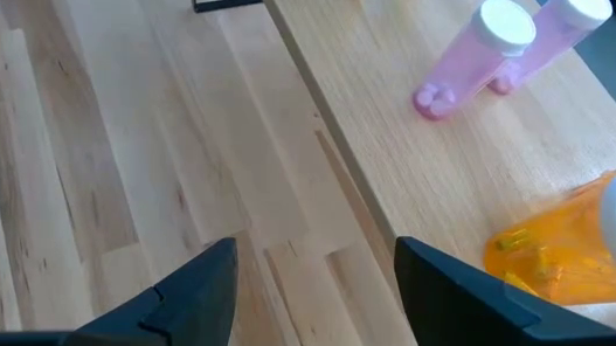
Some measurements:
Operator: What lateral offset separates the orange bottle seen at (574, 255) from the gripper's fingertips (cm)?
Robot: right: 10.5
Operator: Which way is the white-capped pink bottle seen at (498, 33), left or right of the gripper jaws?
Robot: right
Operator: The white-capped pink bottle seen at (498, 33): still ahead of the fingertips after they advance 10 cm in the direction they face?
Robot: no
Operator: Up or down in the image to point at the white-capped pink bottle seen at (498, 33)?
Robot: up
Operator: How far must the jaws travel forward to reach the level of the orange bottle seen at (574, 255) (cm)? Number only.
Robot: 3.7
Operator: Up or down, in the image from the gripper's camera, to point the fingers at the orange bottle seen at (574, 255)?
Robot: down
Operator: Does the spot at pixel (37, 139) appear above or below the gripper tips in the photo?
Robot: above
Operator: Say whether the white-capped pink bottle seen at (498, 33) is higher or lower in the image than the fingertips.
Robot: higher
